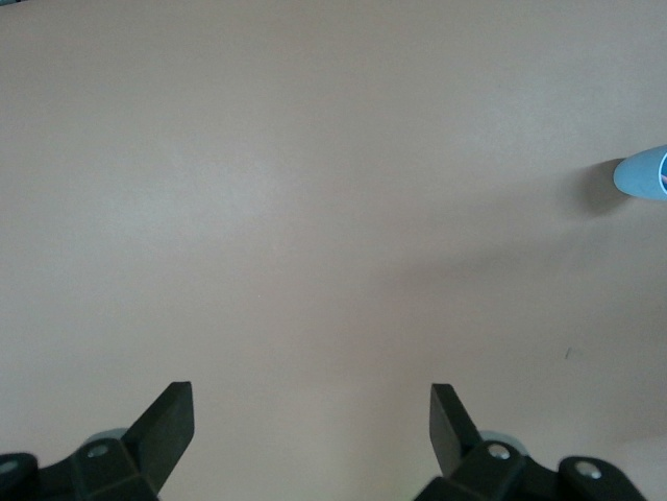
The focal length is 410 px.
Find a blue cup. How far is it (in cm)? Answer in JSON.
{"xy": [640, 176], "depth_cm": 53.3}
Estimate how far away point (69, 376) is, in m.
0.648
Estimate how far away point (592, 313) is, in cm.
63.2
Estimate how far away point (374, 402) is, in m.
0.655
